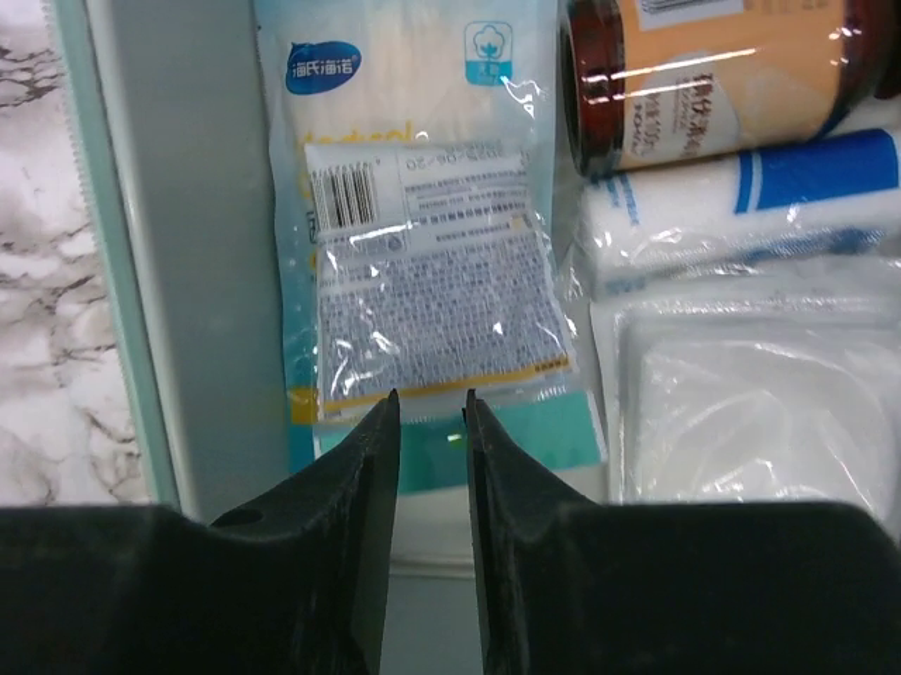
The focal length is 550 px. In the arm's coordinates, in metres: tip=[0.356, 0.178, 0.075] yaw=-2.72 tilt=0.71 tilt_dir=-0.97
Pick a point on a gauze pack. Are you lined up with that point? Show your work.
Gauze pack: pixel (358, 71)
Going straight down, the gripper lands at: (436, 406)
Gap right in the picture ~ -0.026 m
Gap up in the picture ~ 0.096 m
Picture right, in the arm's axes = (cos(yaw), sin(yaw)) = (cos(-2.72), sin(-2.72)) = (-0.912, -0.409)
Picture up, in the arm's axes = (-sin(yaw), cos(yaw)) = (0.409, -0.912)
Move = gap right * picture right + gap up * picture up = -0.026 * (-0.912, -0.409) + 0.096 * (0.409, -0.912) = (0.063, -0.077) m
Goal = tip + move = (0.356, 0.178) + (0.063, -0.077) = (0.419, 0.101) m
Length of the move = sqrt(0.063**2 + (-0.077)**2) = 0.099 m
Lined up (within 0.02 m)? 0.099 >= 0.02, so no
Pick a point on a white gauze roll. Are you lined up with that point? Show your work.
White gauze roll: pixel (827, 196)
Going straight down, the gripper lands at: (436, 406)
Gap right in the picture ~ 0.102 m
Gap up in the picture ~ 0.056 m
Picture right, in the arm's axes = (cos(yaw), sin(yaw)) = (cos(-2.72), sin(-2.72)) = (-0.912, -0.409)
Picture up, in the arm's axes = (-sin(yaw), cos(yaw)) = (0.409, -0.912)
Move = gap right * picture right + gap up * picture up = 0.102 * (-0.912, -0.409) + 0.056 * (0.409, -0.912) = (-0.070, -0.093) m
Goal = tip + move = (0.356, 0.178) + (-0.070, -0.093) = (0.286, 0.085) m
Length of the move = sqrt((-0.070)**2 + (-0.093)**2) = 0.116 m
Lined up (within 0.02 m)? 0.116 >= 0.02, so no
